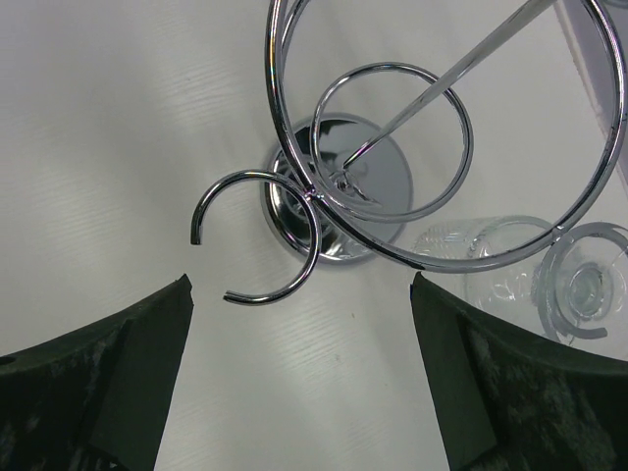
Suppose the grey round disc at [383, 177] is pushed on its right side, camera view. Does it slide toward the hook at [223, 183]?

yes

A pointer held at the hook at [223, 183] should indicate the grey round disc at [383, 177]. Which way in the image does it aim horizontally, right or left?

right

